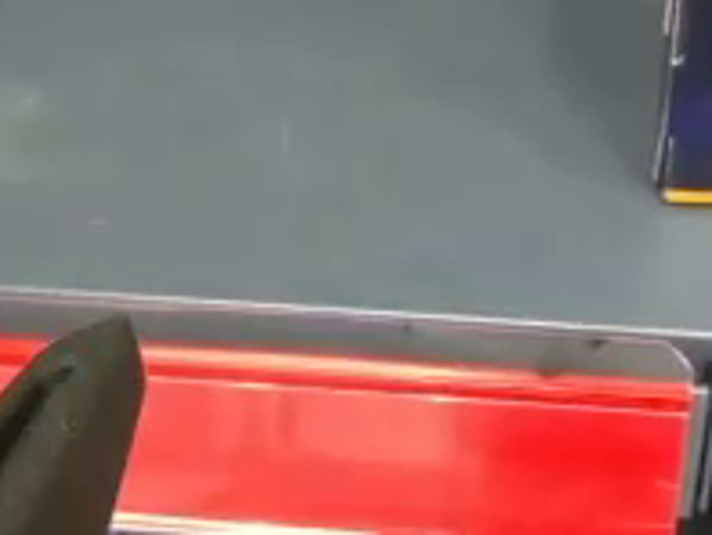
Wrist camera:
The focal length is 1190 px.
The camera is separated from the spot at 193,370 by 228mm.
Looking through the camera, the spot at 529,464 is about 217mm away.
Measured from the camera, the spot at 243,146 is 265mm away.
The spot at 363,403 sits 221mm from the camera.
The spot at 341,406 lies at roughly 222mm from the camera.
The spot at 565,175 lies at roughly 247mm from the camera.
